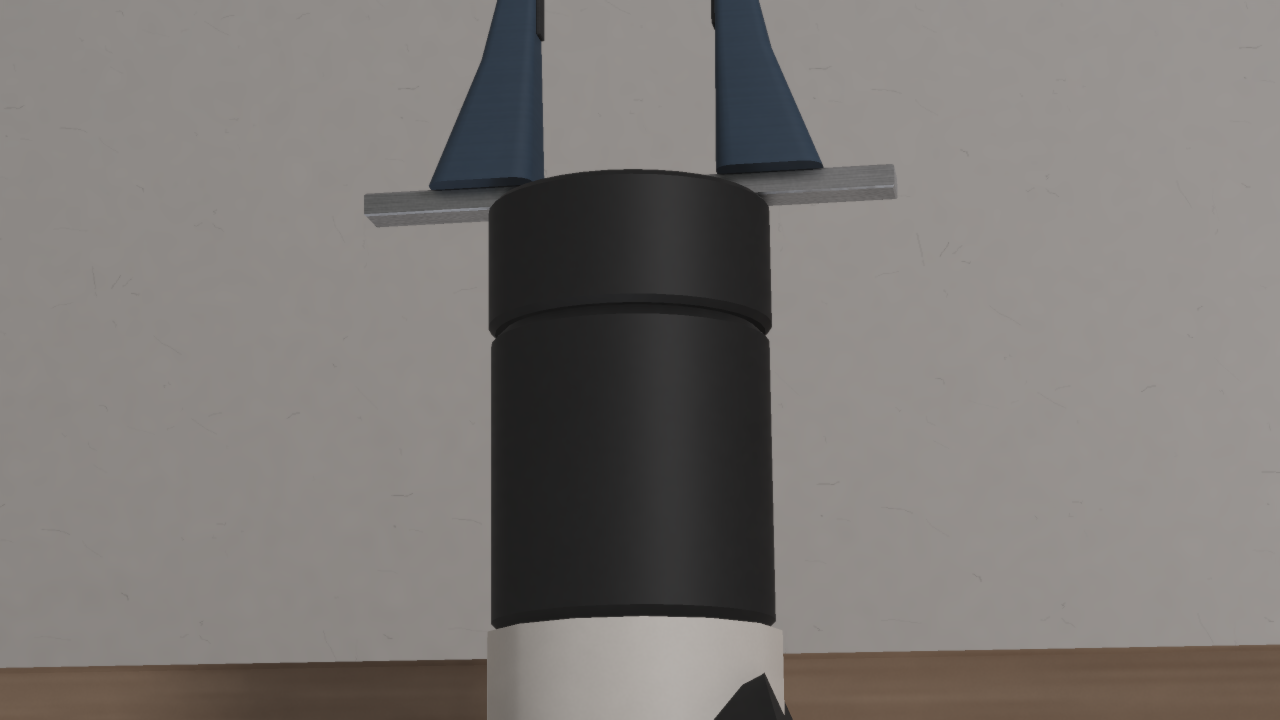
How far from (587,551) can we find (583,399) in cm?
3.6

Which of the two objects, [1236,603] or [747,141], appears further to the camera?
[1236,603]

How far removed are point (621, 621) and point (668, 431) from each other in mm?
46

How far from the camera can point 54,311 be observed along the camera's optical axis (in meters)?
1.583

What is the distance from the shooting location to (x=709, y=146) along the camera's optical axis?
5.074ft

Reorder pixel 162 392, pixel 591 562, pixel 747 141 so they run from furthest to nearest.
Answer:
1. pixel 162 392
2. pixel 747 141
3. pixel 591 562

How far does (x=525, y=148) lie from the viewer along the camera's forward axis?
0.667 meters

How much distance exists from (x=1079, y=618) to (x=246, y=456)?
0.486 meters

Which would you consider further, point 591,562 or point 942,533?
point 942,533

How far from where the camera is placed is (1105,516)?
146.8 centimetres

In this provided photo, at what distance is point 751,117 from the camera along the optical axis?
65.9cm

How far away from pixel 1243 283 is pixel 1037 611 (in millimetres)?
217

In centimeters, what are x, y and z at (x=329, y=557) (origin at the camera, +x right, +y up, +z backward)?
(-17.8, -11.3, -152.7)

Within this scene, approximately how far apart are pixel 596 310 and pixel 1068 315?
0.900 m

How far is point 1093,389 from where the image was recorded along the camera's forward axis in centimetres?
148.4

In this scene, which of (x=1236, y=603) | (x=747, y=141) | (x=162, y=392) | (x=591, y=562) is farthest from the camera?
(x=162, y=392)

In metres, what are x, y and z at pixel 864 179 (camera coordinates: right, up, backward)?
(0.055, 0.045, -0.656)

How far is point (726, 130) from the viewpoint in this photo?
65.9cm

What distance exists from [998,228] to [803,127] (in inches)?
34.25

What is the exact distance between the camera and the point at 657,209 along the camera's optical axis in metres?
0.634

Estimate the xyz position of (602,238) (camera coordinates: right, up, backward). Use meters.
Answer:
(-0.009, 0.029, -0.632)

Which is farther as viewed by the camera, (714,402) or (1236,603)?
(1236,603)

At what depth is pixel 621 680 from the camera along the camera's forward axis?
608 millimetres
